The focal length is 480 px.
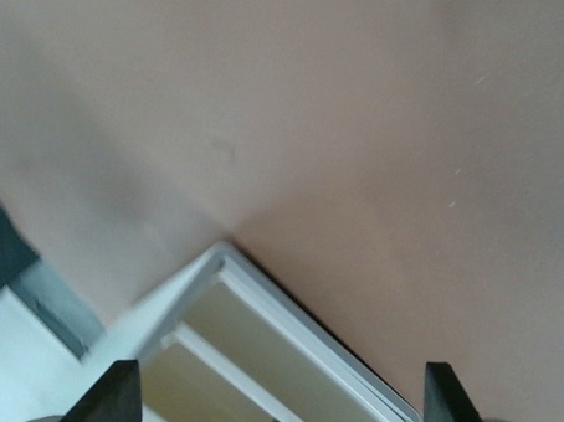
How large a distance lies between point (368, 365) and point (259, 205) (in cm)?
20.5

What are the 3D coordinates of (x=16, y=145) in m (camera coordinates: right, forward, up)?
(-0.297, 0.556, 0.073)

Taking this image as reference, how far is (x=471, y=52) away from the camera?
0.227 m

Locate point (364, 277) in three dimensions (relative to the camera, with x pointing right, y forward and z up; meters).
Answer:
(0.067, 0.386, -0.054)

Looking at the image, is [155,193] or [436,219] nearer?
[436,219]

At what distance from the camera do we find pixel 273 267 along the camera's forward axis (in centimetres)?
44.7

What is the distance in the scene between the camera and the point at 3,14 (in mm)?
407

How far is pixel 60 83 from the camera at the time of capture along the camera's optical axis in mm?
431

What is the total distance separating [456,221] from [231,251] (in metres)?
0.213

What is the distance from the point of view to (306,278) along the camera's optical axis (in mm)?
429

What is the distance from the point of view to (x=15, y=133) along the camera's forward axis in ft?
1.761

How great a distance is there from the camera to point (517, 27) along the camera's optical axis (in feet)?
0.685

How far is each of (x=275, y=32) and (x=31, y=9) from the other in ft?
0.733

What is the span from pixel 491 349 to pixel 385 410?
0.157 m

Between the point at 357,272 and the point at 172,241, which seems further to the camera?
the point at 172,241

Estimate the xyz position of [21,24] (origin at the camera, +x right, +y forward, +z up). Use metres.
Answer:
(-0.212, 0.402, 0.153)

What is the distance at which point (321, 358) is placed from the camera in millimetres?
458

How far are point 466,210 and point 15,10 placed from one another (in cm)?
37.8

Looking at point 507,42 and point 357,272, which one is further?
point 357,272

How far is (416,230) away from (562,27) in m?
0.157

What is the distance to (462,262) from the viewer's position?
0.319m

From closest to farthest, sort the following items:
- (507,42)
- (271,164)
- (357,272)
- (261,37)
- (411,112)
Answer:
(507,42) < (411,112) < (261,37) < (271,164) < (357,272)

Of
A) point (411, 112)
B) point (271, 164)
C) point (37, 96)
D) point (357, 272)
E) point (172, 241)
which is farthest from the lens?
point (172, 241)
